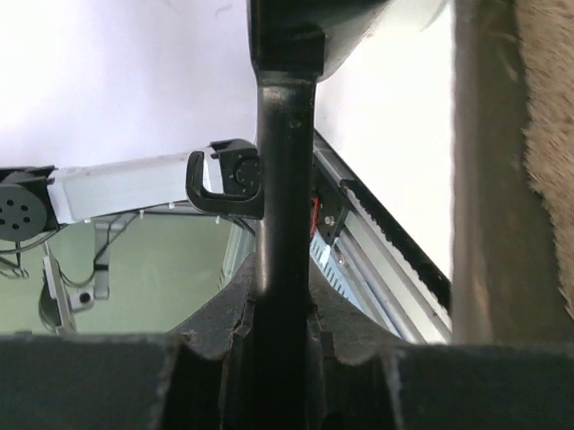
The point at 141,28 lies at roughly 26.3 in from the camera.
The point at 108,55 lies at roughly 26.6 in from the camera.
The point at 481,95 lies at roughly 9.9 in from the camera.
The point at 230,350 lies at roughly 2.9 in from the camera.
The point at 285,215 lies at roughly 3.6 in from the camera.
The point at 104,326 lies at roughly 38.3 in from the camera.
